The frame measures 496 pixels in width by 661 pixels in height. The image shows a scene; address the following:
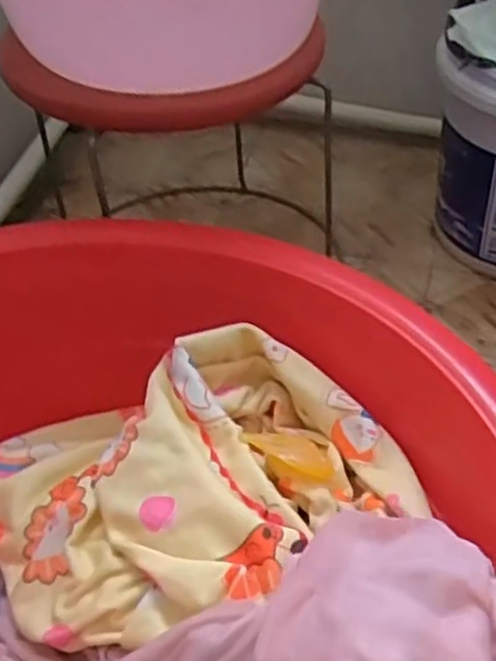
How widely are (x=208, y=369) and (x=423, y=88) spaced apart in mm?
634

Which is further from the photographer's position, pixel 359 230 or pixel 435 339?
pixel 359 230

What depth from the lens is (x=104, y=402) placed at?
70.7 centimetres

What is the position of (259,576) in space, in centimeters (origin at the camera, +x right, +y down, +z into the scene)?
(0.7, 16.4, 48.1)

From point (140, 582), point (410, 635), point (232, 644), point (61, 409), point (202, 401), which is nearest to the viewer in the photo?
point (410, 635)

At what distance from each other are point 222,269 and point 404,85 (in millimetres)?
564

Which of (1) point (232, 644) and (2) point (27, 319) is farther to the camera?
(2) point (27, 319)

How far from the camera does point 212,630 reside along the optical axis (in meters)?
0.444

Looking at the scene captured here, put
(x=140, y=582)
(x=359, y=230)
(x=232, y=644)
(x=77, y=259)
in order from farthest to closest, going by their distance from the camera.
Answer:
(x=359, y=230) → (x=77, y=259) → (x=140, y=582) → (x=232, y=644)

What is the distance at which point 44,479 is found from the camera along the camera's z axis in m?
0.627

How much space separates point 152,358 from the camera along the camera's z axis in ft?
2.283

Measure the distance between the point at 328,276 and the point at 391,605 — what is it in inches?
11.96

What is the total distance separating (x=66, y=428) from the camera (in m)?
0.700

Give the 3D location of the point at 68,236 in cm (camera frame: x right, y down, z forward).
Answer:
(-14.9, -7.7, 63.6)

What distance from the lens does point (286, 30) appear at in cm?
58.6

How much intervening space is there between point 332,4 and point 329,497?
72.4cm

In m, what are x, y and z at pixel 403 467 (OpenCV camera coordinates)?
(0.119, 0.105, 0.549)

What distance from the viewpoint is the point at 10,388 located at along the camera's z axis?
2.225 feet

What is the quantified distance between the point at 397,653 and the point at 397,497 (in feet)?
0.667

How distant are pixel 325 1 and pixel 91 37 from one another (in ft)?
1.643

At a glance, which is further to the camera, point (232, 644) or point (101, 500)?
point (101, 500)

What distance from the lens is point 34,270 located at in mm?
633

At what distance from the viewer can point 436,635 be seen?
341mm
